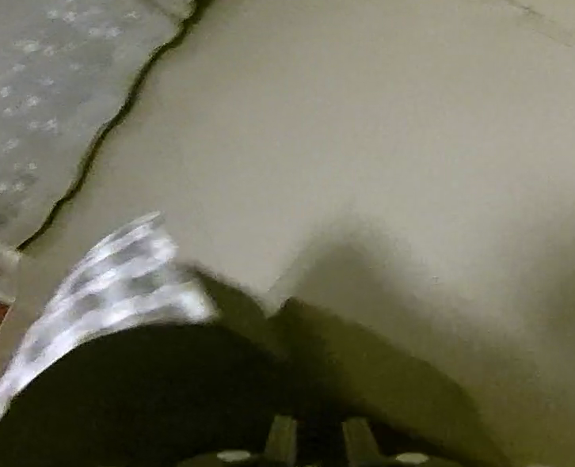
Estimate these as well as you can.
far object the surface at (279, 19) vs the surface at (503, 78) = the surface at (279, 19)
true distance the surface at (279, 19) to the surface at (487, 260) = 0.831 m
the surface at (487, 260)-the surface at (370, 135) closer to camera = the surface at (487, 260)
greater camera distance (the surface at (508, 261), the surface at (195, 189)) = the surface at (195, 189)
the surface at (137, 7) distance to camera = 1.546 m
